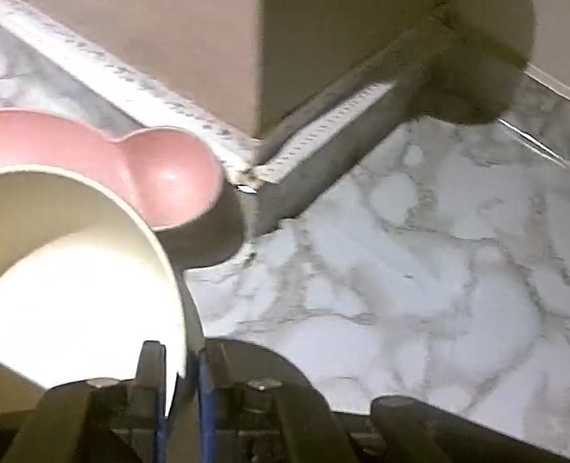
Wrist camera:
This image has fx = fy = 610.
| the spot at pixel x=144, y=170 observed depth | 36.8cm |
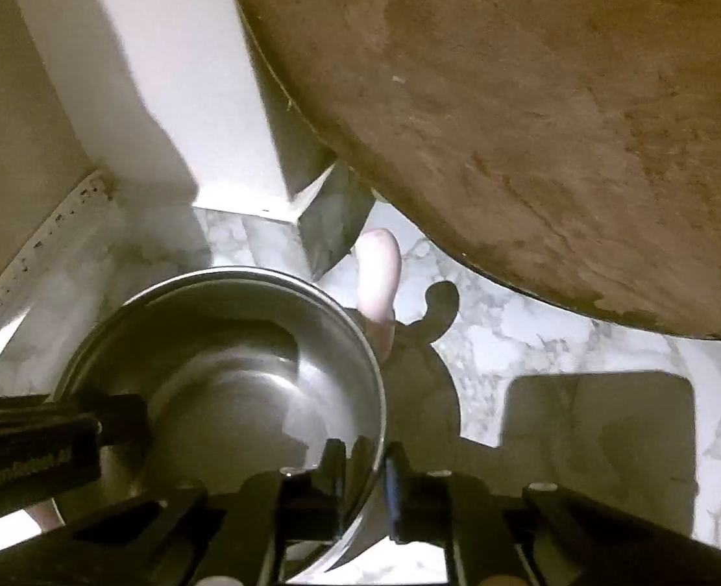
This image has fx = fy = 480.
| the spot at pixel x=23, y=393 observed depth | 24.1cm |
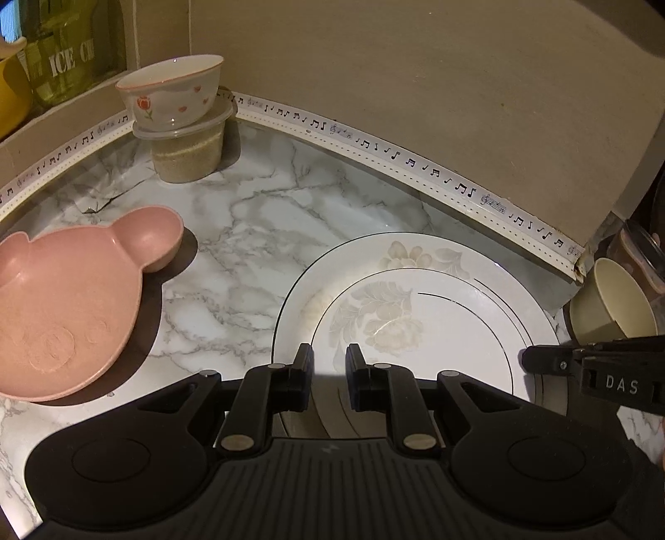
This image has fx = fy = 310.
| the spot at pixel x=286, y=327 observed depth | 17.5cm |
